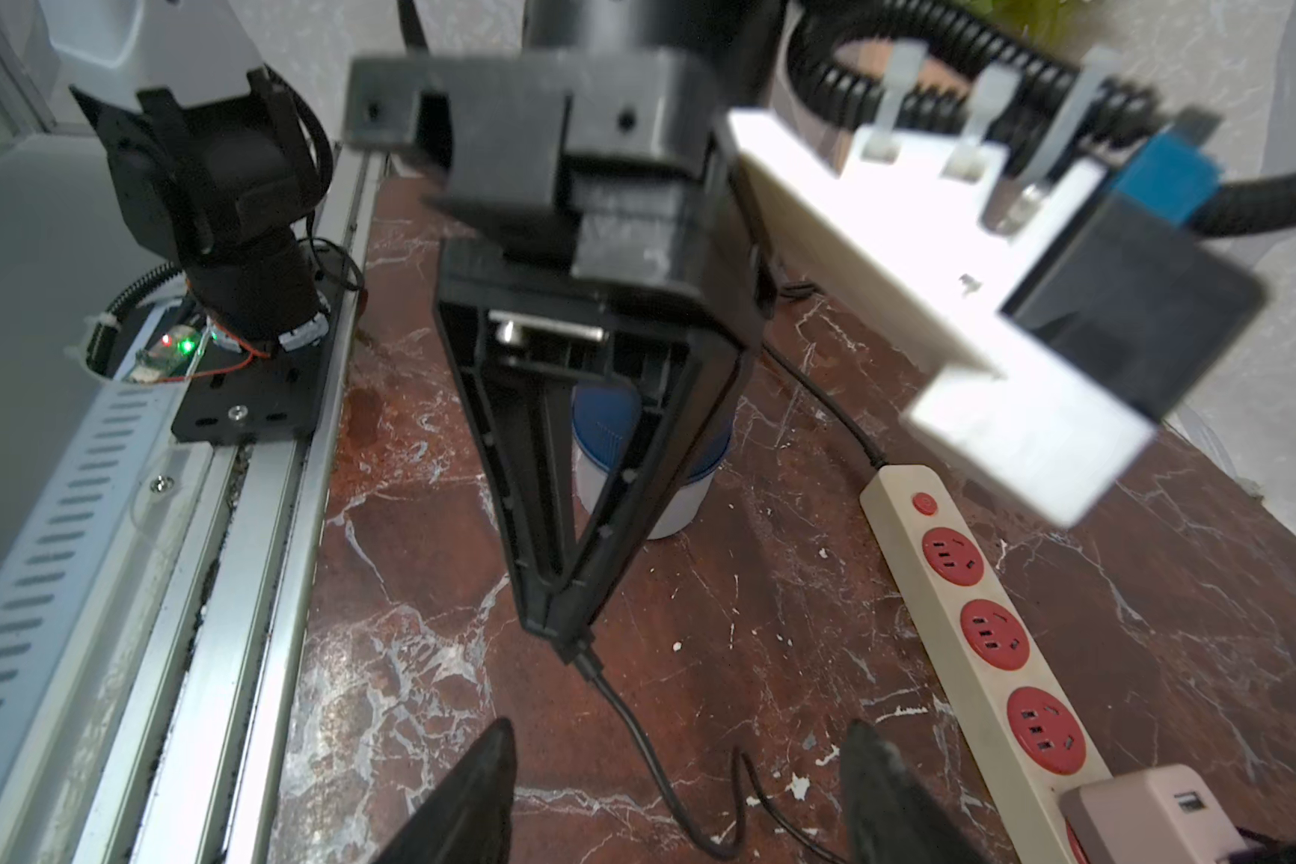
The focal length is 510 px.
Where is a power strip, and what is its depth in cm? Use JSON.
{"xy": [1032, 749], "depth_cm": 23.8}
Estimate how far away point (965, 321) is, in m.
0.084
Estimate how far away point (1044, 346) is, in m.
0.084
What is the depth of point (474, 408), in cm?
11.6
